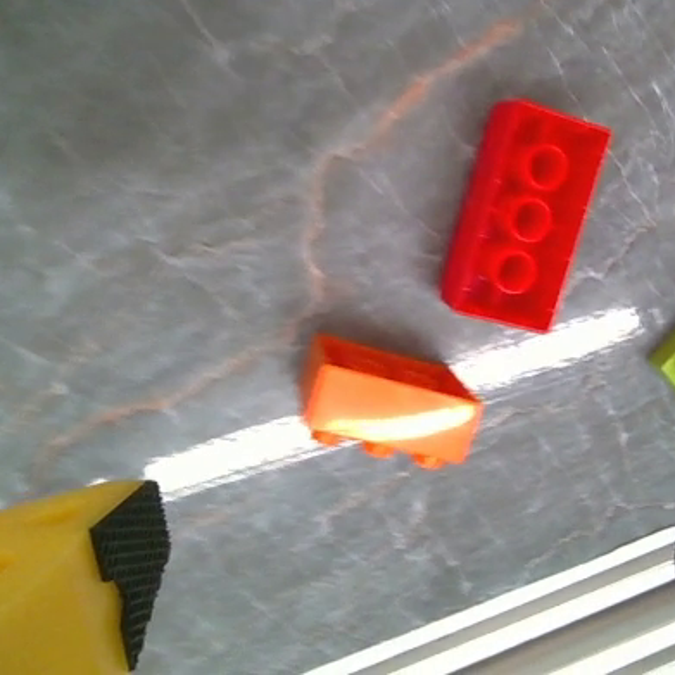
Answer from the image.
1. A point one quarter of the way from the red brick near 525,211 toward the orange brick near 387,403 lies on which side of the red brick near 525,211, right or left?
Left.
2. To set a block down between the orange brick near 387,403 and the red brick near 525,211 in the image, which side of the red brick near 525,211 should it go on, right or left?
Left.
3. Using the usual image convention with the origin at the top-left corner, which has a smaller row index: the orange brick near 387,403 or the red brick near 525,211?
The red brick.
